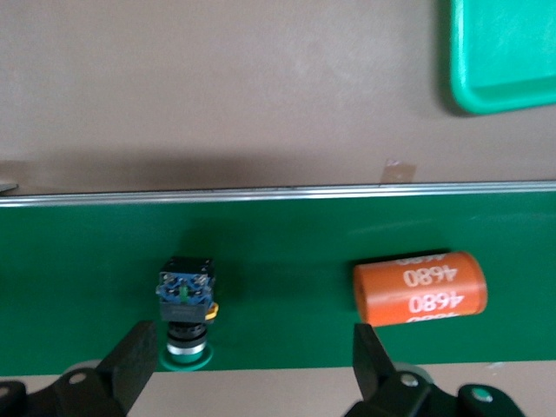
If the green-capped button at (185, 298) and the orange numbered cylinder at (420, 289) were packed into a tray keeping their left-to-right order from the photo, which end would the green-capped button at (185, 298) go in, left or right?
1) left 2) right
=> 1) left
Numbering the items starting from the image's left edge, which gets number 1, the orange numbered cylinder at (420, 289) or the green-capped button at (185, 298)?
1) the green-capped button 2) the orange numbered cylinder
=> 1) the green-capped button
